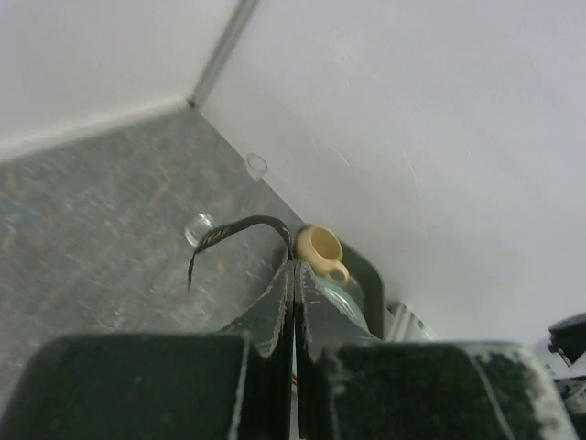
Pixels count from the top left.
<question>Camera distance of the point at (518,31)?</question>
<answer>57.1 centimetres</answer>
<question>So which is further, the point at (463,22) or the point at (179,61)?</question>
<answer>the point at (179,61)</answer>
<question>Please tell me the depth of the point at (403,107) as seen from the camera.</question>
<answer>69.8 centimetres</answer>
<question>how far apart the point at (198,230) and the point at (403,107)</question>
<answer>46.0 centimetres</answer>
